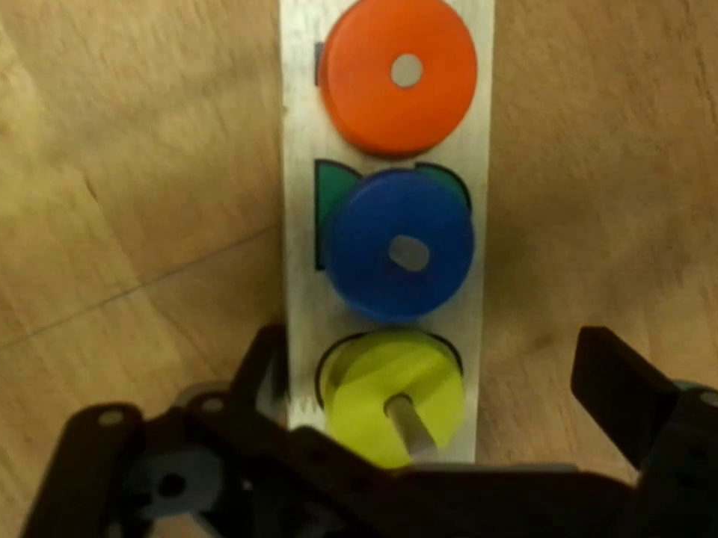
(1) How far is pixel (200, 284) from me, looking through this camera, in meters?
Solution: 0.153 m.
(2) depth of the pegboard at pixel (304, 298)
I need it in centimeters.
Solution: 15.4 cm.
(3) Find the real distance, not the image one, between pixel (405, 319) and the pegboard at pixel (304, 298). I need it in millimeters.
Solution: 29 mm.
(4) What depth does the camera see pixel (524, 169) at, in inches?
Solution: 6.5 in.
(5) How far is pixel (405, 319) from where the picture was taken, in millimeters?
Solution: 150 mm.
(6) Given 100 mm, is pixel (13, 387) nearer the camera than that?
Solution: Nope.
